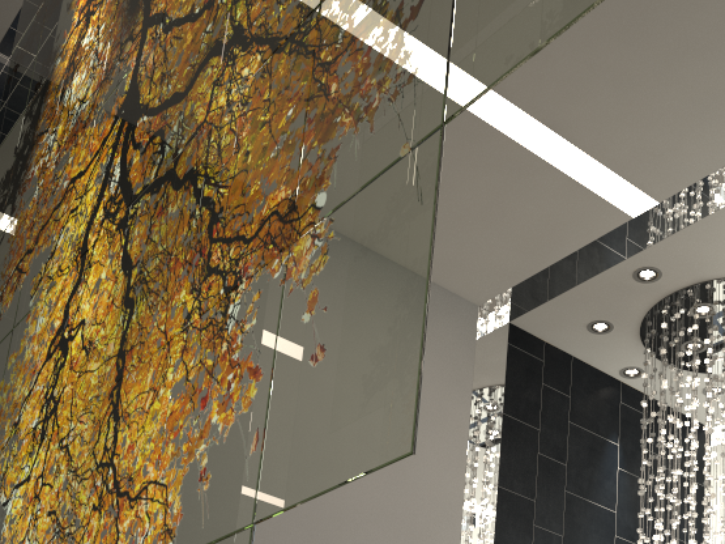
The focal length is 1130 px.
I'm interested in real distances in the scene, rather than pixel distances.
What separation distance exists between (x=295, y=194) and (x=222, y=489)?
1.95 ft

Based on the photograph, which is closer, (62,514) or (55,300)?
(62,514)

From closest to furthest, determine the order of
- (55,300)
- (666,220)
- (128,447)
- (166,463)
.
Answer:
(166,463), (128,447), (55,300), (666,220)

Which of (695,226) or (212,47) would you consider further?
(695,226)

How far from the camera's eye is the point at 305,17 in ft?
8.56

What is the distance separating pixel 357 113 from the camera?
7.29 feet

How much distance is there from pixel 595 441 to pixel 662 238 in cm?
181

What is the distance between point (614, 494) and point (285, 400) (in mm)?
6930

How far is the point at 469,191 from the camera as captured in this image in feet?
23.9

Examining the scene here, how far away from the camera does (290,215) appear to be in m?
2.30

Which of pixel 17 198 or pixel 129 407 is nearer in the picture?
pixel 129 407

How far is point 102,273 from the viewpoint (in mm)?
3206

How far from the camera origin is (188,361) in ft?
8.10

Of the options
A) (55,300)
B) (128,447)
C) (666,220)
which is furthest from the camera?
(666,220)

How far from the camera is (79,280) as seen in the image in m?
3.38

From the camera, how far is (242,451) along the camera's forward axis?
2095 millimetres

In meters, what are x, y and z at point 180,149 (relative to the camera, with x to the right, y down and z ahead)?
(-0.45, -0.28, 3.00)

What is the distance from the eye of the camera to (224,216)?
2597mm

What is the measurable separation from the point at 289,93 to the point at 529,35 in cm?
81

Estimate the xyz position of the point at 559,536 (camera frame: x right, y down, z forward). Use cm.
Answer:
(143, 184, 796)

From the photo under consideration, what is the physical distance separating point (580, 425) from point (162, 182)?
19.9 feet

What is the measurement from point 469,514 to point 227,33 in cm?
510

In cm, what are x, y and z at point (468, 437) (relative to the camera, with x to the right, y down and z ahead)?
(73, 110, 778)
